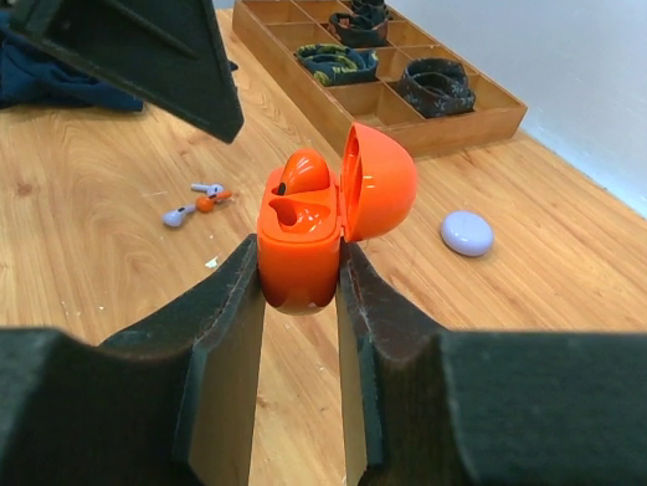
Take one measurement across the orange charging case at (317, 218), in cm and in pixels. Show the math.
Actual span ~ 4.9 cm
Edge pixels: (261, 281), (390, 138)
Span in pixels = sqrt((390 - 261)**2 + (281 - 138)**2) = 193 px
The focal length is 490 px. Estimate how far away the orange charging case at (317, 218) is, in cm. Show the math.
Depth = focal length * actual span / span in pixels = 490 * 4.9 / 193 = 12.4 cm
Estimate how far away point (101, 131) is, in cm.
48.2
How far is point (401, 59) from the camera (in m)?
0.673
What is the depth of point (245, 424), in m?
0.103
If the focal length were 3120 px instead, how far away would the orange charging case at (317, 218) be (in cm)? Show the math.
Depth = focal length * actual span / span in pixels = 3120 * 4.9 / 193 = 79.2 cm
